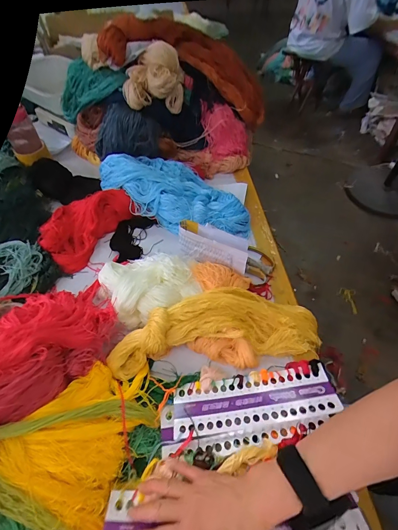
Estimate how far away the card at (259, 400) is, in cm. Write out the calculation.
Edge pixels: (174, 418), (335, 388)
Physical size ~ 25.1 cm
Apparent size = sqrt((335 - 174)**2 + (418 - 388)**2) = 164 px
Focal length ~ 300 px
Depth = focal length * physical size / apparent size = 300 * 25.1 / 164 = 45.9 cm
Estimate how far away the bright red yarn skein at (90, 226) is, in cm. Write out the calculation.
Edge pixels: (123, 189), (53, 260)
Physical size ~ 22.7 cm
Apparent size = sqrt((123 - 53)**2 + (260 - 189)**2) = 100 px
Depth = focal length * physical size / apparent size = 300 * 22.7 / 100 = 68.1 cm
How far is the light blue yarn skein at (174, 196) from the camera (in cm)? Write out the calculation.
Edge pixels: (110, 155), (248, 238)
Physical size ~ 38.7 cm
Apparent size = sqrt((248 - 110)**2 + (238 - 155)**2) = 161 px
Depth = focal length * physical size / apparent size = 300 * 38.7 / 161 = 72.1 cm
